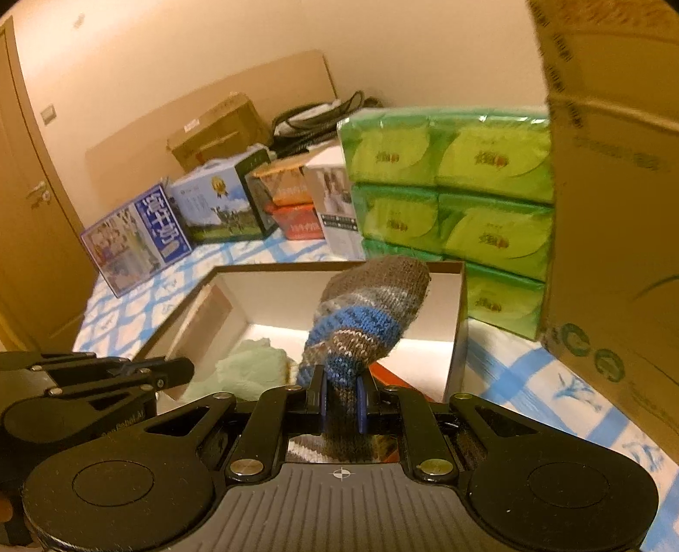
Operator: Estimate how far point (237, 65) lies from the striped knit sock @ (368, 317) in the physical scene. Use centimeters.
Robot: 168.9cm.
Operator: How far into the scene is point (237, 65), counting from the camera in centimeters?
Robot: 132.6cm.
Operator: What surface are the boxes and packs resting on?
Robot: They are on a surface covered with a blue and white patterned cloth.
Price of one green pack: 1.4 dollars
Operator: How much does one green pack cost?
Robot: One green pack costs 1.4 dollars.
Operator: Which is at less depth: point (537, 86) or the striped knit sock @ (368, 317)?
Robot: The striped knit sock @ (368, 317).
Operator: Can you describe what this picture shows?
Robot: A black gripper holds a striped knitted item over an open box, with stacked green packs and various cartons around it.
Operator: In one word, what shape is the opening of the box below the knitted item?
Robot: Rectangular
